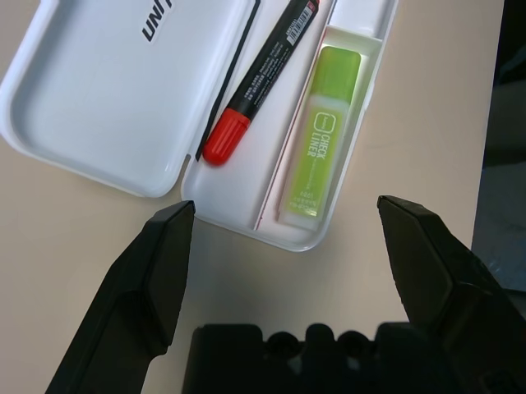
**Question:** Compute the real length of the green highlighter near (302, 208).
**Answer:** 0.11 m.

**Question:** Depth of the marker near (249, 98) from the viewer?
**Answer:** 0.19 m.

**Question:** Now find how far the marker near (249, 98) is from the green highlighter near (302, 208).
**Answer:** 0.07 m.

